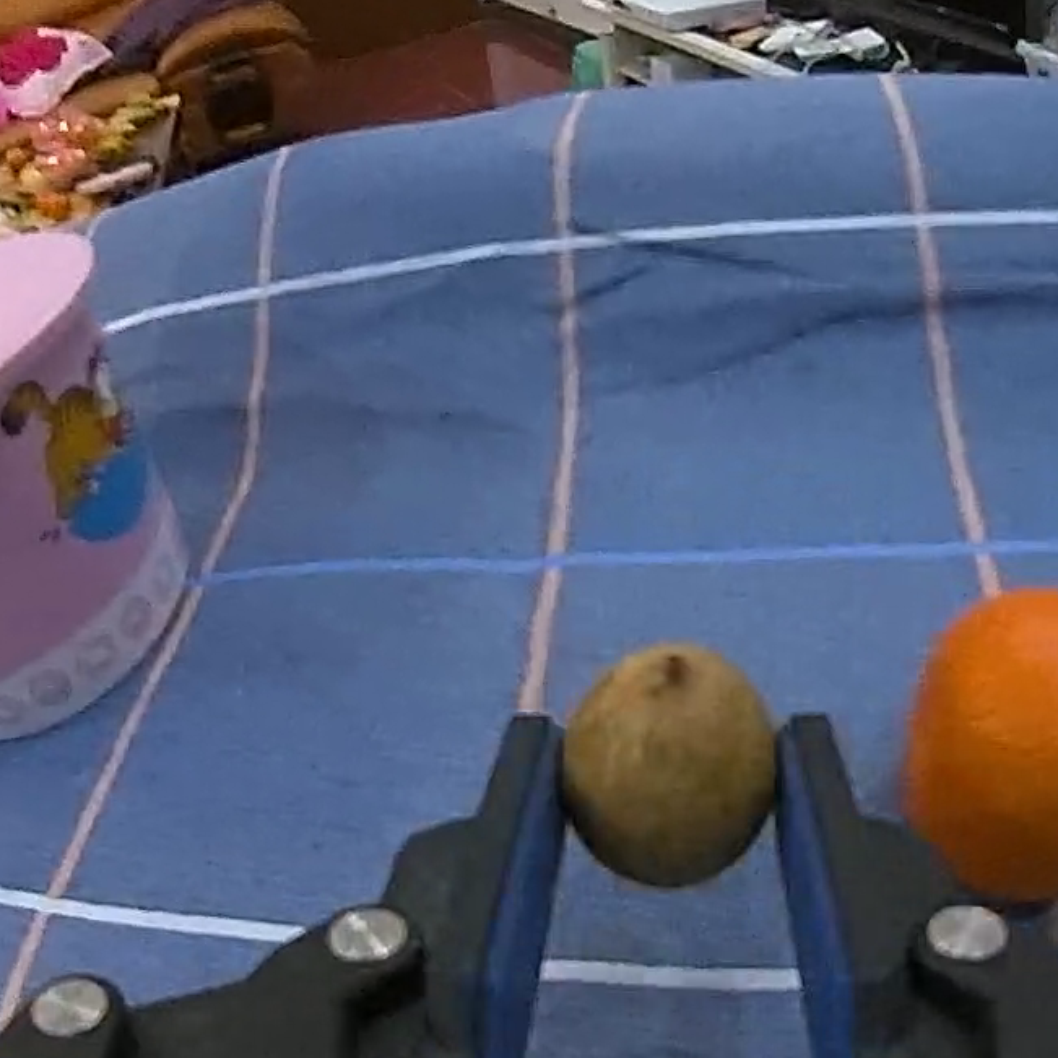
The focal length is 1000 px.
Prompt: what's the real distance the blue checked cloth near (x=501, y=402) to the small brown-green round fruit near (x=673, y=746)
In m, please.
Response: Approximately 0.153 m.

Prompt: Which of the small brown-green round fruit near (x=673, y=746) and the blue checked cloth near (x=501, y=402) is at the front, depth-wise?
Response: The small brown-green round fruit.

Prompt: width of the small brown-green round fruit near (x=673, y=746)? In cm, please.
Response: Approximately 2.4 cm.

